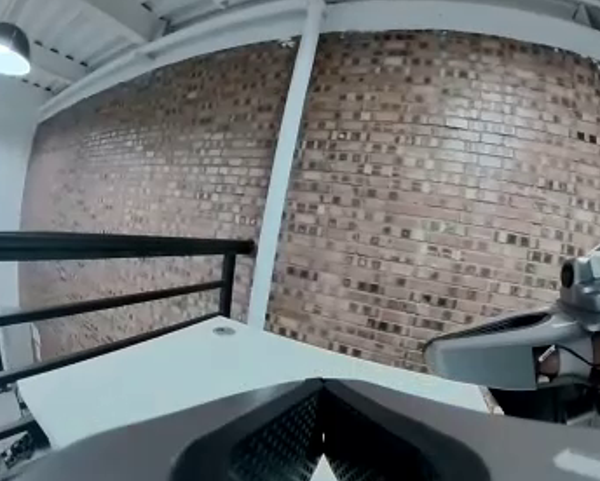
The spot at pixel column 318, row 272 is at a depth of 1.42 meters.
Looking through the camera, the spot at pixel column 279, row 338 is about 0.74 meters away.
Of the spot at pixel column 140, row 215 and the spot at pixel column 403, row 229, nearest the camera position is the spot at pixel column 403, row 229.
